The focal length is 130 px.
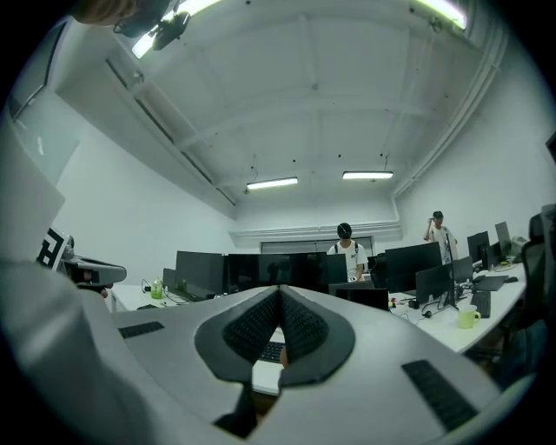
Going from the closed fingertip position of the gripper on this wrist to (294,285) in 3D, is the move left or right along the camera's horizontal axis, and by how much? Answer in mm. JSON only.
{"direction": "right", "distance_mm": 88}

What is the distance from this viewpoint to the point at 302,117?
1975 mm

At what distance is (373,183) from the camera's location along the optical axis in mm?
3342

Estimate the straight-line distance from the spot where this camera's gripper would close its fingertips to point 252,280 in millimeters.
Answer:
725

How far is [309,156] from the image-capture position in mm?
2838

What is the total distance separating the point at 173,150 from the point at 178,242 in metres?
1.915

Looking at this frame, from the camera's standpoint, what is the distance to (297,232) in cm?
376.7

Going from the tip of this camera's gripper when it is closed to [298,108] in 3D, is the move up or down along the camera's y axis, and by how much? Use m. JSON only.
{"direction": "up", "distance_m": 1.843}

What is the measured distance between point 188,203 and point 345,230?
306.8 cm

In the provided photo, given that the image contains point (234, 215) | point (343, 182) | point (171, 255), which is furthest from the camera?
point (234, 215)

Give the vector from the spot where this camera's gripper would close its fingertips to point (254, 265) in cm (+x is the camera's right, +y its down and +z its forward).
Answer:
(-15.0, 21.3, 65.6)

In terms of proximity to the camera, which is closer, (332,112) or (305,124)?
(332,112)

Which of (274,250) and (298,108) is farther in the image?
(274,250)

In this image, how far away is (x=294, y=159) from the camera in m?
2.922

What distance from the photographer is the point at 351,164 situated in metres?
2.765

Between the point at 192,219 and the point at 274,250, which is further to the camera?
the point at 274,250

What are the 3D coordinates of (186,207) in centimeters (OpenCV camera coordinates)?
(-204.0, -31.0, 249.2)

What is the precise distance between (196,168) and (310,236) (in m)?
3.608

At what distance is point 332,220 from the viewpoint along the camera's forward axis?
3634 mm

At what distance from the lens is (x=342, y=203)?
3657 mm

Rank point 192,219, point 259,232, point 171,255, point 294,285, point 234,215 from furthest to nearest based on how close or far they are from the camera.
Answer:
point 234,215, point 259,232, point 192,219, point 171,255, point 294,285

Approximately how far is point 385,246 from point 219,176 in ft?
17.504

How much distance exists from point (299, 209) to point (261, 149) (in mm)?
2047

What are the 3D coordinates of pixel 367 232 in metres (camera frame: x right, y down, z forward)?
(2.543, 0.319, 3.384)

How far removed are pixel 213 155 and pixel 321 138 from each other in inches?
96.95

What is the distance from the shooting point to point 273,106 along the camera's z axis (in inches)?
67.07

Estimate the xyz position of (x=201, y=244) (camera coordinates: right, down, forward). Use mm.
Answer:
(-1875, 550, 2815)
